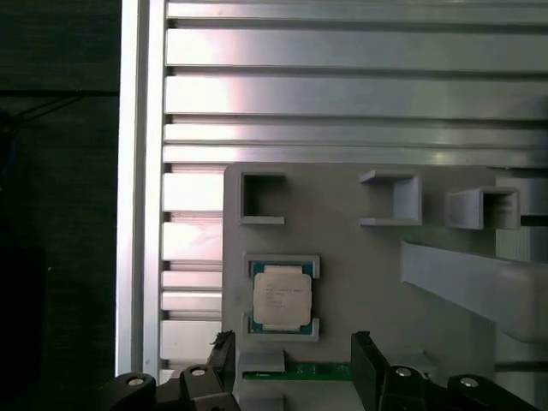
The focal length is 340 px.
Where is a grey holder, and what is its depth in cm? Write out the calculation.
Location: (482, 207)
Edge pixels: (483, 187), (483, 229)
Size in pixels = 229 - 187 = 42 px
True size ≈ 2.8 cm
Distance = focal length * true size / size in pixels = 340 * 2.8 / 42 = 22.7 cm
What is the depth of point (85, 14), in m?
1.147
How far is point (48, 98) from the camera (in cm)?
103.3
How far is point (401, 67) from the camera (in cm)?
27.8
